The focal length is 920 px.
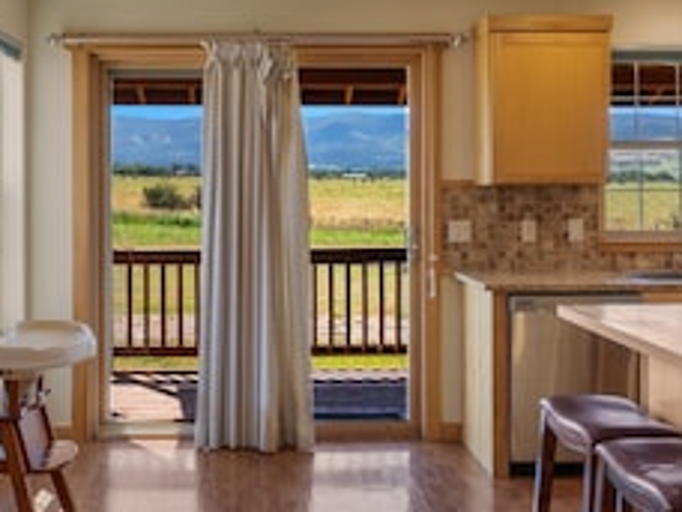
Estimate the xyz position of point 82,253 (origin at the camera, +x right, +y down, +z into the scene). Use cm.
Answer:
(-137, -2, 476)

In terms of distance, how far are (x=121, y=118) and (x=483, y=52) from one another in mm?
1986

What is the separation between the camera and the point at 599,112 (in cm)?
471

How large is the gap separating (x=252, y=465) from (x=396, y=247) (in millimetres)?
1598

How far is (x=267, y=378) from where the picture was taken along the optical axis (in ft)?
15.6

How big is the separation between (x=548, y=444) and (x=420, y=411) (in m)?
1.85

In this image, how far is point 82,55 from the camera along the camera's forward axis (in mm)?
4727

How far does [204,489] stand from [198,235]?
153 cm

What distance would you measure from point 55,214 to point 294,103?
1.39m

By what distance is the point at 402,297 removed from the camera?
5.16 metres

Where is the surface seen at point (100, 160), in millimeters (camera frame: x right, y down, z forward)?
(-1312, -524, 4880)

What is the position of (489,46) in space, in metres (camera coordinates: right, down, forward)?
(0.73, -1.06, 4.63)

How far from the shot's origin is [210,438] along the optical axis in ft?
15.8

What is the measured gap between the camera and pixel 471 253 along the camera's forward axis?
16.6 feet

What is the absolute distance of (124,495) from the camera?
13.4 feet

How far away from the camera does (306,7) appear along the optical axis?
485cm

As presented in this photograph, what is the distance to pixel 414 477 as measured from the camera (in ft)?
14.7

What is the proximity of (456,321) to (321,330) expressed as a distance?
1.53 metres
